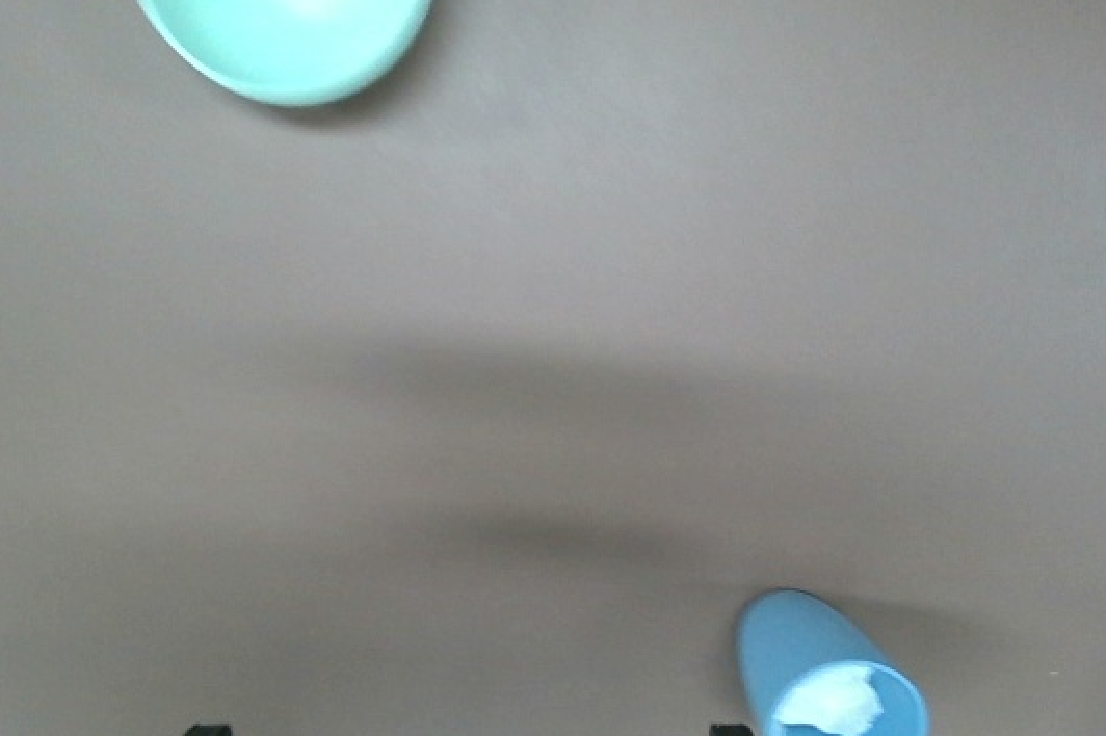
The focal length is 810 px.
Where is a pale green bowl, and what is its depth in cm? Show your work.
Pixel: (294, 17)
Opposite edges: (148, 17), (425, 17)
Apparent size = 425 − 148 = 277 px
True size ≈ 12.3 cm
Distance from the camera = focal length × true size / apparent size = 810 × 12.3 / 277 = 36.0 cm
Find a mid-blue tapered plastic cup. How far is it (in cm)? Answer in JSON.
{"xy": [797, 637], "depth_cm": 41.9}
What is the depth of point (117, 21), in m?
0.401
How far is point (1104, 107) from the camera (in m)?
0.413
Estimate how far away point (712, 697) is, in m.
0.505
